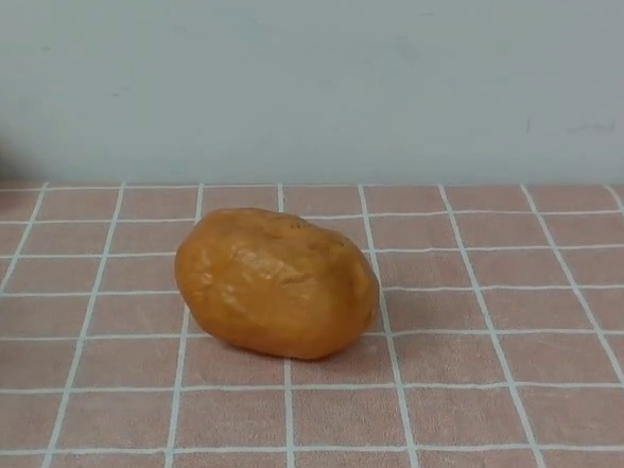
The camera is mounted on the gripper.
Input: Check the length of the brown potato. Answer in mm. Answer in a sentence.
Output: Lengthwise, the brown potato comes in at around 84mm.
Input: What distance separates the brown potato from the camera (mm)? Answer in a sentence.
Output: Looking through the camera, the brown potato is about 364mm away.
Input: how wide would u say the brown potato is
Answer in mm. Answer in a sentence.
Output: Side to side, the width of the brown potato is about 57mm.
